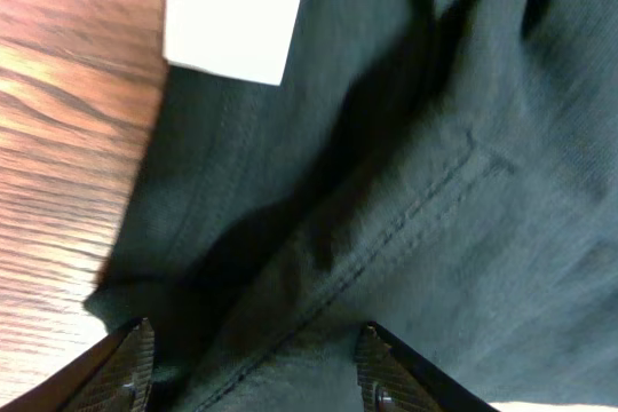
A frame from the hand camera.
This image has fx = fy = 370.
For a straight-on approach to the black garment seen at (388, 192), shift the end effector 1.5in right and 1.1in up.
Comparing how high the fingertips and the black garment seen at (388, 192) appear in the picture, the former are lower.
